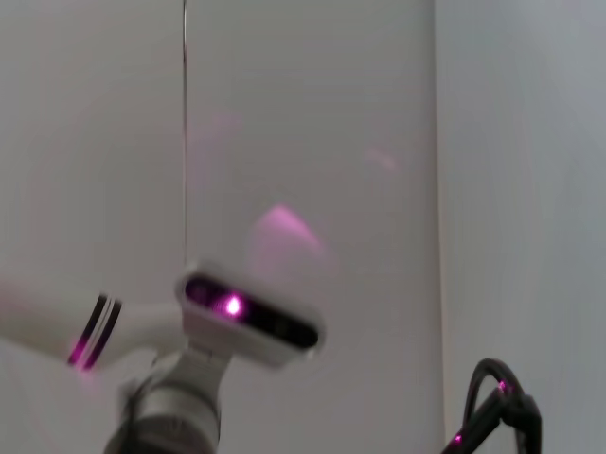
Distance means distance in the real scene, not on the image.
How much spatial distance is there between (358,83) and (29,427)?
61.2 cm

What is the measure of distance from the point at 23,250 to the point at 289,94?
1.285ft

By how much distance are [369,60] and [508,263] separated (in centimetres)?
34.5

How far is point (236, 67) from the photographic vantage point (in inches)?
30.27

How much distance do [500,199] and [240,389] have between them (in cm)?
41.7

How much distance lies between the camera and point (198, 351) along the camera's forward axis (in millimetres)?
411

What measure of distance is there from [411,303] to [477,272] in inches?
4.46

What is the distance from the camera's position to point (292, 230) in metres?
0.789

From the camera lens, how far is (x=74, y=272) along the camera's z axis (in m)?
0.710

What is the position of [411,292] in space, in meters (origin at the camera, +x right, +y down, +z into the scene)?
(0.149, 0.094, 0.838)

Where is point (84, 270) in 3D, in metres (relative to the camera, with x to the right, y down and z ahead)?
(-0.277, 0.051, 0.713)

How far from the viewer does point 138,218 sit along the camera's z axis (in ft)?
2.403

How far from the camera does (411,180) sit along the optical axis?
840 mm

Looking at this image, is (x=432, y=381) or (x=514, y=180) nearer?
(x=514, y=180)

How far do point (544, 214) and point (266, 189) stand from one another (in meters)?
0.350

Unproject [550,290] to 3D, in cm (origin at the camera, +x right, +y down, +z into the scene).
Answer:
(26.5, 6.8, 63.5)

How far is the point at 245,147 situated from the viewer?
0.771 m

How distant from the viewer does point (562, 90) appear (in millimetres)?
618

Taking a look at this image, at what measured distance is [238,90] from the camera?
0.769m

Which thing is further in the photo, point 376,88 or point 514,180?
point 376,88
